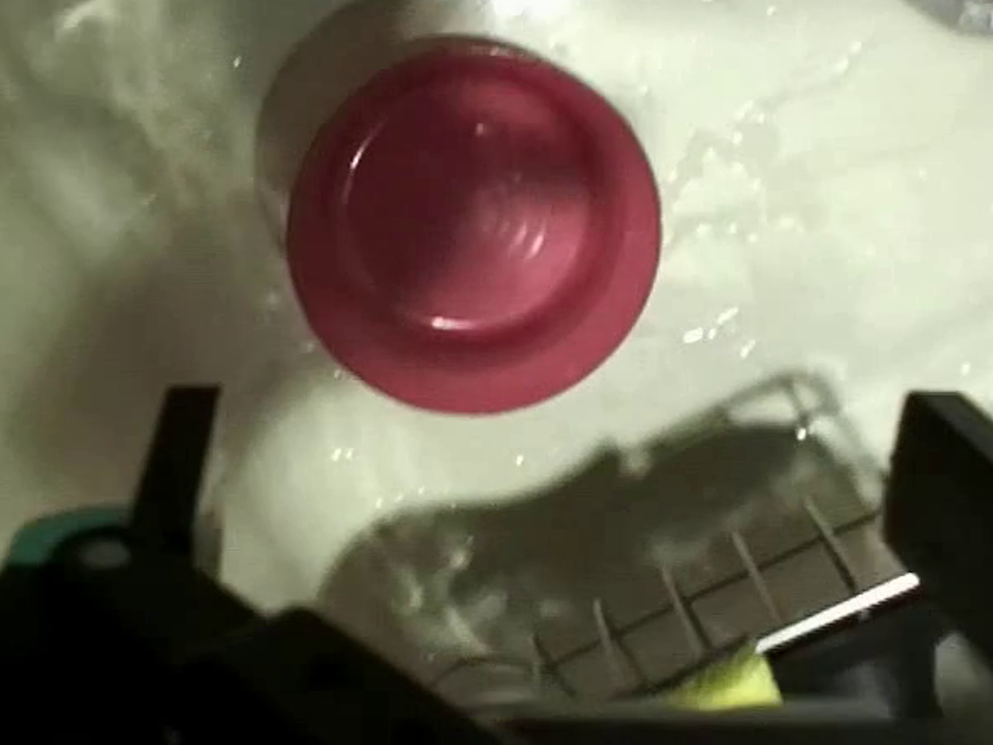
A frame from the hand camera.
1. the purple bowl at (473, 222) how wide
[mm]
123 millimeters.
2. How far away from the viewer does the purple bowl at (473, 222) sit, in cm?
42.0 centimeters.
